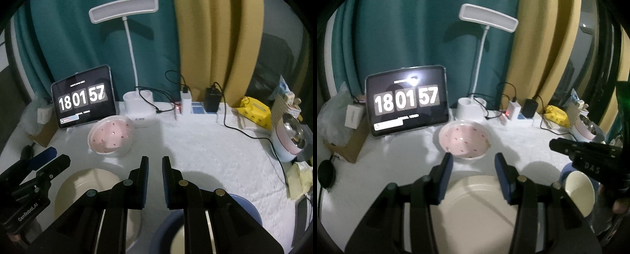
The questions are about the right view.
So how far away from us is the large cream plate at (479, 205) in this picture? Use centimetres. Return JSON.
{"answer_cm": 19.6}
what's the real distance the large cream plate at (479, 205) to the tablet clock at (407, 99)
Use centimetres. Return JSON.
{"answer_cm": 31.0}
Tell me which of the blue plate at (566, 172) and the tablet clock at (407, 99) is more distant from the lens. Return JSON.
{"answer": "tablet clock"}
